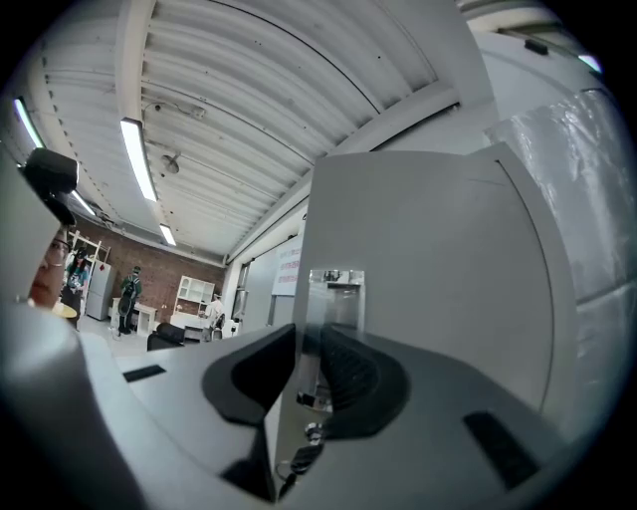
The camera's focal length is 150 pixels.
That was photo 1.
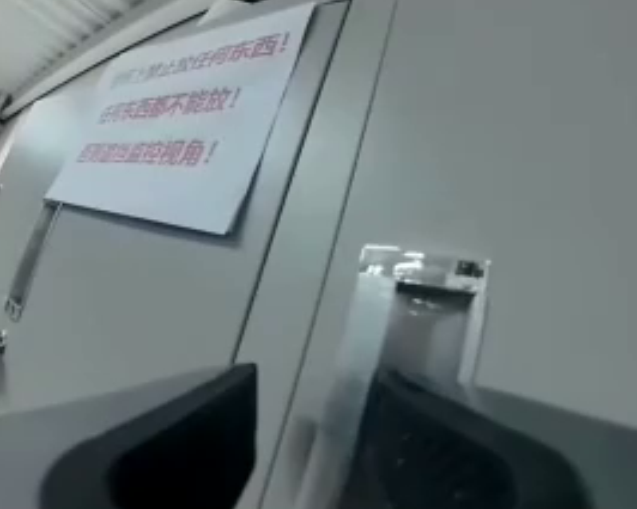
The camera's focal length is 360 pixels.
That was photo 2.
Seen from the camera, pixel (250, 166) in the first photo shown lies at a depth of 4 ft.
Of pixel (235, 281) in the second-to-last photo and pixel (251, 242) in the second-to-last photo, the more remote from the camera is pixel (235, 281) in the second-to-last photo.
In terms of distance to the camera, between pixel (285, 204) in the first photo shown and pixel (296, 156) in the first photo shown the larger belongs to pixel (285, 204) in the first photo shown.
